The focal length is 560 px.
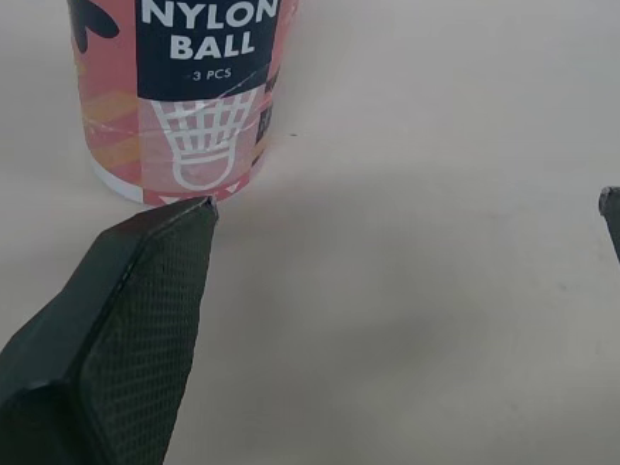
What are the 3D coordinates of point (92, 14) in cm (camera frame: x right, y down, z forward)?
(-5.4, -5.5, 14.1)

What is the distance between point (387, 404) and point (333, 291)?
1.65 inches

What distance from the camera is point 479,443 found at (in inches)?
6.46

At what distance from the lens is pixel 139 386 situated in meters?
0.07

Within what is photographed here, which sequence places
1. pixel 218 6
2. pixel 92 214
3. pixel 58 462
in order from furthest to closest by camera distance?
pixel 92 214
pixel 218 6
pixel 58 462

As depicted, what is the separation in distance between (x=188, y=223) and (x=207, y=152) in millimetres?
92

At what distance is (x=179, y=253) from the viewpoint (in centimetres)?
8.5

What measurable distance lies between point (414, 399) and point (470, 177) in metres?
0.11

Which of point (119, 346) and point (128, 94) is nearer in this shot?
point (119, 346)

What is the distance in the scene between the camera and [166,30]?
0.14m

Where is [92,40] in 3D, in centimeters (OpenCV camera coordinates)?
(-5.7, -5.0, 14.8)

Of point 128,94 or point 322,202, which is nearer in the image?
point 128,94

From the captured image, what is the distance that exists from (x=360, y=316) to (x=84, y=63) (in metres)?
0.11

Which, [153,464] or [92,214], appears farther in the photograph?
[92,214]

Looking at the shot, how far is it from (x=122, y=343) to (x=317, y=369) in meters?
0.11

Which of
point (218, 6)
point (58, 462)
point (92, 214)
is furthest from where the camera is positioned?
point (92, 214)

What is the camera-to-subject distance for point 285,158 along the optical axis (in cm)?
22.7

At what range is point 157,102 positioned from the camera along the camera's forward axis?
0.16 meters

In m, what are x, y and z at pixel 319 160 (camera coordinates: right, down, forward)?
(0.004, -0.030, 0.229)

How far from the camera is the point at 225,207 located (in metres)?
0.21

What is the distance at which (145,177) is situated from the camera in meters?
0.18

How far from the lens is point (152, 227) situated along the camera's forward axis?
7.9 cm
